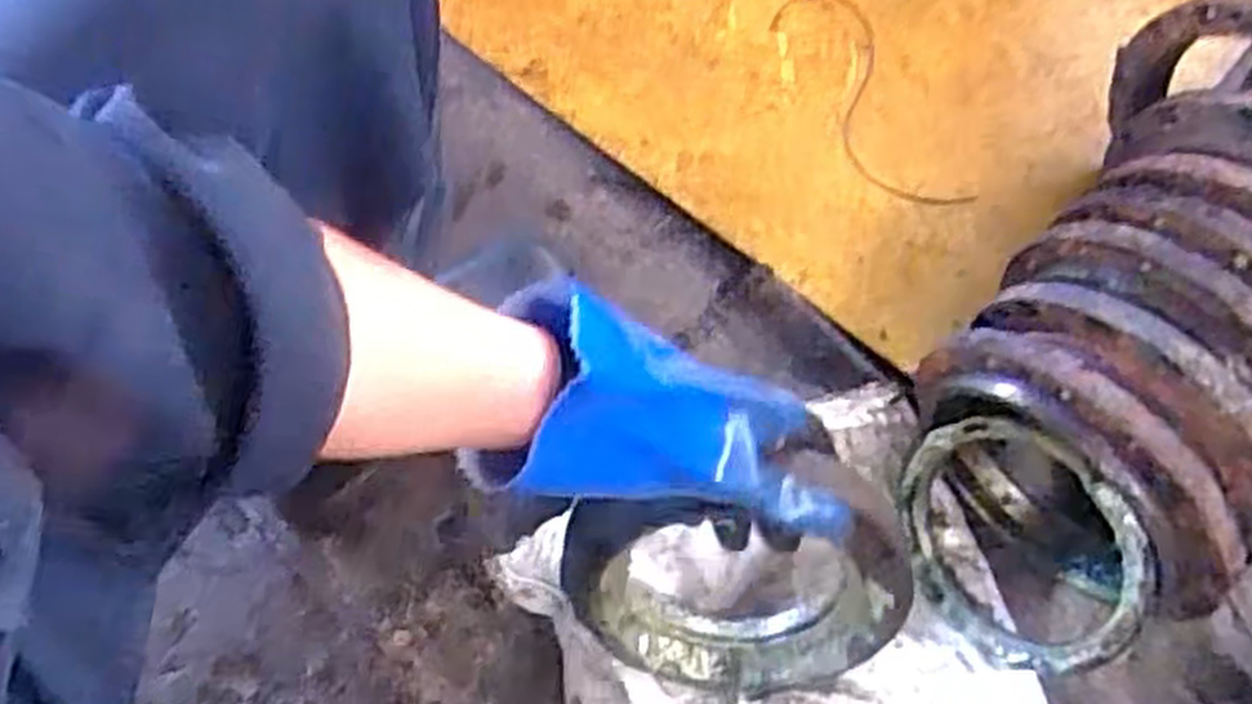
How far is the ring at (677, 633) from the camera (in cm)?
58.7
